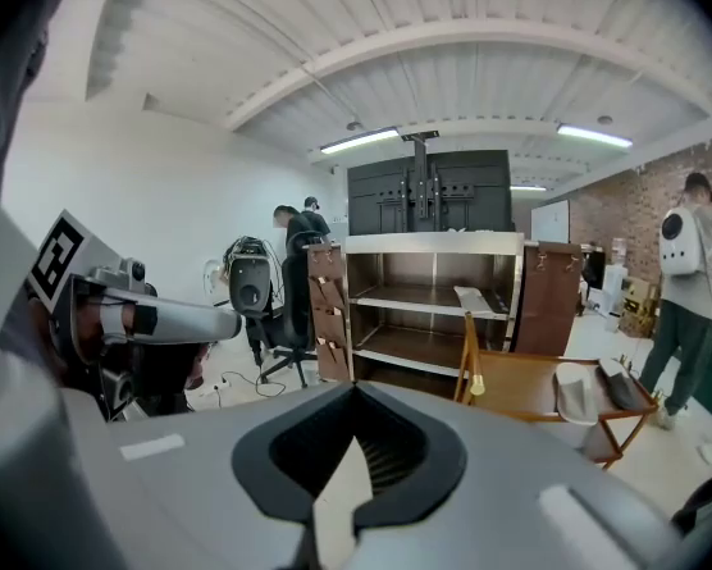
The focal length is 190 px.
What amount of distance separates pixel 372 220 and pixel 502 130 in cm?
288.8

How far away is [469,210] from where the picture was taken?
111.4cm

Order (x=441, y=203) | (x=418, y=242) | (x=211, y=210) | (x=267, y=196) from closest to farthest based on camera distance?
(x=418, y=242)
(x=441, y=203)
(x=211, y=210)
(x=267, y=196)

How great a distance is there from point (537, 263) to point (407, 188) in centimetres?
89.9

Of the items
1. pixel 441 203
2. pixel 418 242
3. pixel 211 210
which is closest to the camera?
pixel 418 242

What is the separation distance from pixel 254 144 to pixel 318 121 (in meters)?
1.017

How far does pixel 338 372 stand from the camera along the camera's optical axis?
115.8 cm

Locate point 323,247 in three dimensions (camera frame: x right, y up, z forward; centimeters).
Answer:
(-16.8, 19.1, 97.4)

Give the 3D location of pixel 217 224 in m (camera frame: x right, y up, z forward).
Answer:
(-1.770, 0.767, 2.102)

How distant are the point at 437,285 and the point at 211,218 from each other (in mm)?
2617

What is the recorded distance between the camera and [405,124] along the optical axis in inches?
96.96

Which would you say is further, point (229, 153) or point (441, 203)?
point (229, 153)

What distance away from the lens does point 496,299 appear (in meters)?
0.838

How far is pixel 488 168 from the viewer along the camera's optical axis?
100.0 cm

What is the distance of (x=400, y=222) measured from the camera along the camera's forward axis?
129.3cm

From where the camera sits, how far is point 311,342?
4.253 feet

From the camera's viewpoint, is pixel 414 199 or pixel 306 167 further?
pixel 306 167

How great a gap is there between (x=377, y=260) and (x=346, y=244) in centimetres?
42.6

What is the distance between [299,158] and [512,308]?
12.443ft

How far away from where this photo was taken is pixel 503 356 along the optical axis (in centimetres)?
54.1

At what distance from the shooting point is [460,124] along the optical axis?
7.412ft

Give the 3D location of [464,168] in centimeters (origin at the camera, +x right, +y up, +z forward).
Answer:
(71.7, 77.4, 107.0)

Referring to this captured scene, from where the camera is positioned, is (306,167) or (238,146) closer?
(238,146)
